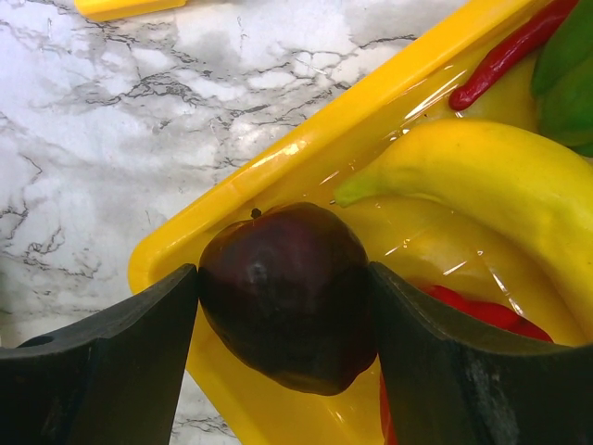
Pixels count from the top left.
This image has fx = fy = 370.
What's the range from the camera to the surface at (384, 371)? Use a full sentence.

The surface at (384, 371) lies at roughly 0.13 meters from the camera.

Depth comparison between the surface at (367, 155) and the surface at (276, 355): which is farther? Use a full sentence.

Of the surface at (367, 155) and the surface at (276, 355), the camera is farther from the surface at (367, 155).

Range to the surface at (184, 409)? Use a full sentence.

Looking through the camera, the surface at (184, 409) is about 0.22 meters away.

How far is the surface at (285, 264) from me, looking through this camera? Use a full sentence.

The distance from the camera to the surface at (285, 264) comes out to 0.13 meters.

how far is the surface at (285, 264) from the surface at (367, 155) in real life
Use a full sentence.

The 3D distance between the surface at (367, 155) and the surface at (285, 264) comes to 0.09 meters.

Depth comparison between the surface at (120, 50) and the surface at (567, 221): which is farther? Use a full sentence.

In terms of distance to the camera, between the surface at (120, 50) and the surface at (567, 221) the larger belongs to the surface at (120, 50).

